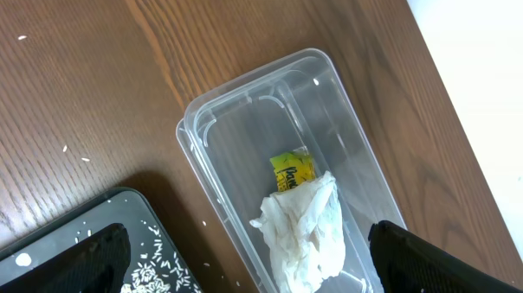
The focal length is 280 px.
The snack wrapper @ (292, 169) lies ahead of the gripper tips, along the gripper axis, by 20 cm.
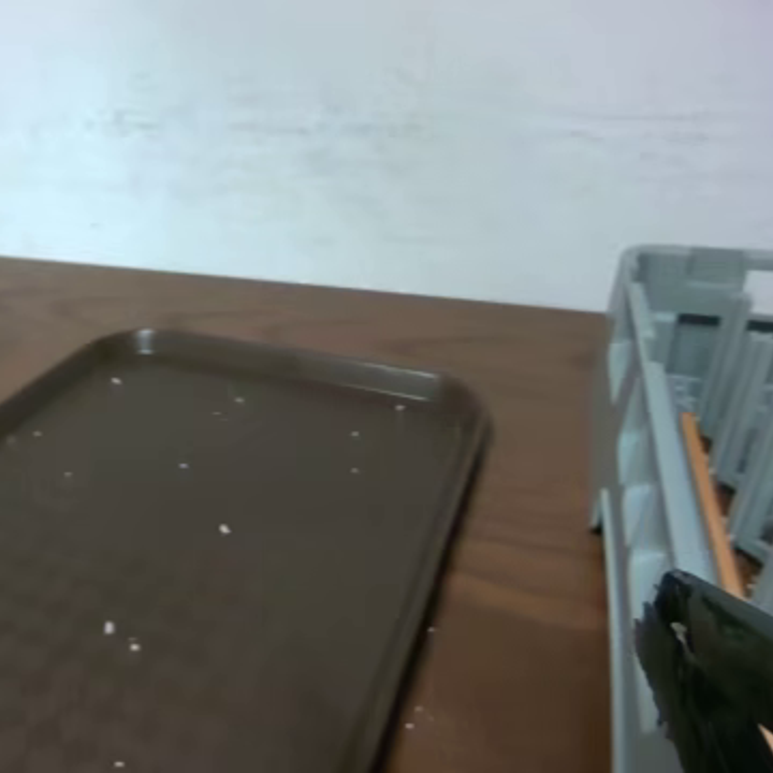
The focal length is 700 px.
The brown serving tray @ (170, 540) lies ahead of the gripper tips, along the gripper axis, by 22 cm.
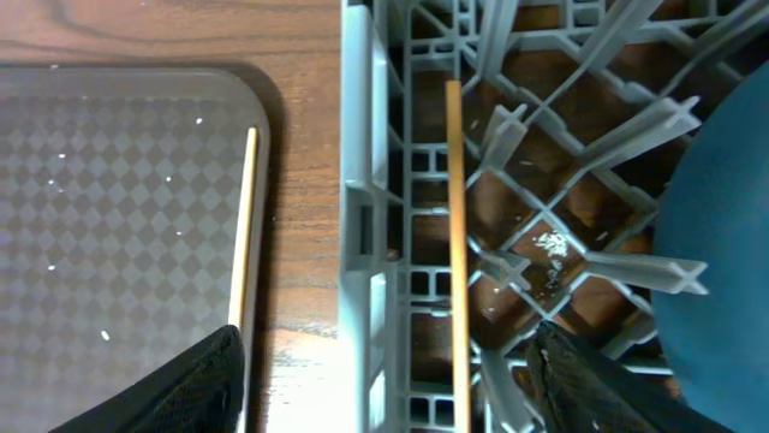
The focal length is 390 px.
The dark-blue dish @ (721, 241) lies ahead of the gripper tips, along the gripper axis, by 4 cm.
